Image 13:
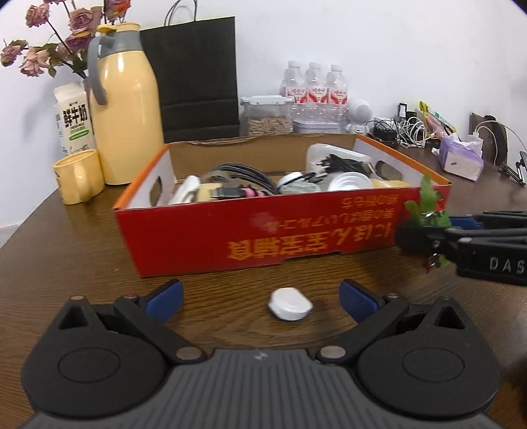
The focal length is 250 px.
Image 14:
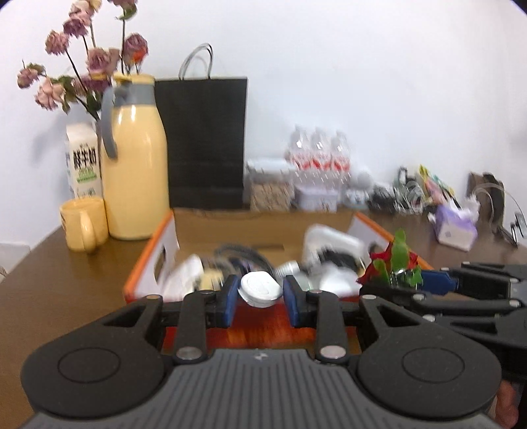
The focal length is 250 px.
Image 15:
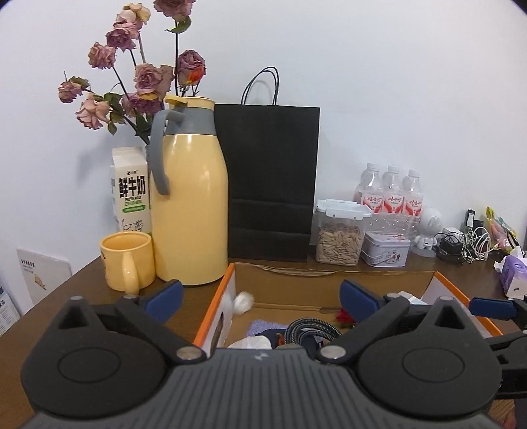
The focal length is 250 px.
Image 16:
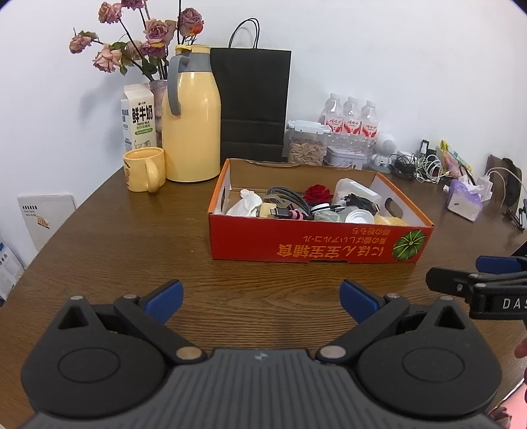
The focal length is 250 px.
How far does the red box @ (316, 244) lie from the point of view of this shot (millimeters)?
308 mm
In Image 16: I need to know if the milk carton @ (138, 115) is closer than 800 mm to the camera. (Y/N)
Y
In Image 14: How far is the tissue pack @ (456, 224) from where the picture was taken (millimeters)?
453 mm
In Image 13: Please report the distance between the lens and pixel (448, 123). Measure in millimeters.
705 mm
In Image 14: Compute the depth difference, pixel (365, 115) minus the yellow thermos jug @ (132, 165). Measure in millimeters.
293 mm
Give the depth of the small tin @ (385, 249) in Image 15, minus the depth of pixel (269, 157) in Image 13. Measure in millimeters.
103 mm
